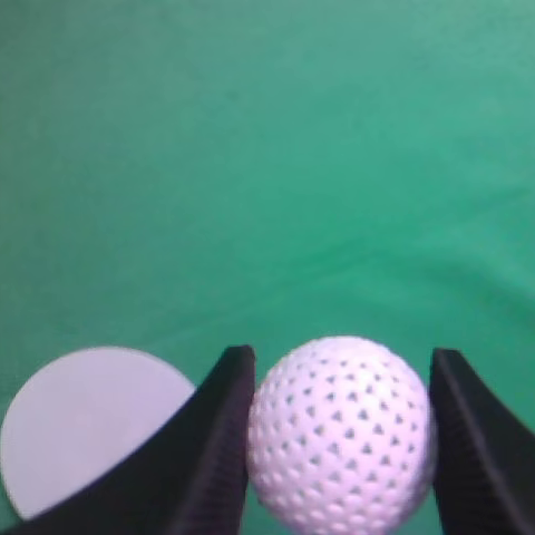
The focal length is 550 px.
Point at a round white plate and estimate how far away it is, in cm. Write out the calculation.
Position in the image: (93, 406)
Edges: (1, 472), (158, 359)
Apparent size = sqrt((158 - 1)^2 + (472 - 359)^2) = 193 px
Physical size: about 10.8 cm
Distance from the camera = focal length * physical size / apparent size = 550 * 10.8 / 193 = 30.8 cm
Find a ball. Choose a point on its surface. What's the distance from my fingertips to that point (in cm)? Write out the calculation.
Where the fingertips would meet: pixel (346, 393), depth: about 12.0 cm
Ball: pixel (342, 426), depth: about 9.4 cm
Forward = object depth - fingertip depth = 9.4 - 12.0 = -2.6 cm
Right of the fingertips: about -0.1 cm
Down from the fingertips: about -0.1 cm
Distance = sqrt(forward^2 + right^2 + down^2) = sqrt((-2.6)^2 + (-0.1)^2 + (-0.1)^2) = 2.6 cm
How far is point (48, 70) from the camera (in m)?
0.31
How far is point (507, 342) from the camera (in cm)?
27.4
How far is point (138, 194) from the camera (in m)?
0.30
